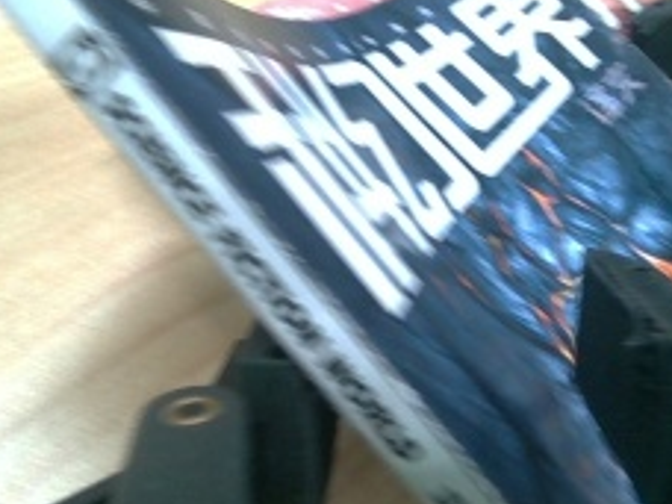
Give the depth of the point at x=366, y=13 relative to the camera. Answer in centimetres.
Answer: about 16.3 centimeters
Which has the larger depth value, the point at x=484, y=278 or the point at x=614, y=157?
Answer: the point at x=614, y=157
How far into the scene is the point at x=92, y=313, counting from the camera, in centimetres?
Answer: about 14.2 centimeters
Need the closer of the point at x=614, y=355 and the point at x=514, y=310 to the camera.
Answer: the point at x=614, y=355
